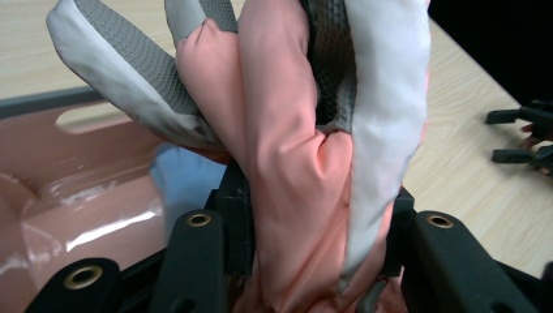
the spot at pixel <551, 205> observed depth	41.8 cm
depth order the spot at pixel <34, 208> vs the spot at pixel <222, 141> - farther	the spot at pixel <34, 208>
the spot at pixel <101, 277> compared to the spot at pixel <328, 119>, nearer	the spot at pixel <101, 277>
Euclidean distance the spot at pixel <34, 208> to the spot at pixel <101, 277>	21.0 cm
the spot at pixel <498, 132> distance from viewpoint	47.4 cm
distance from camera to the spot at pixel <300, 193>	6.8 cm
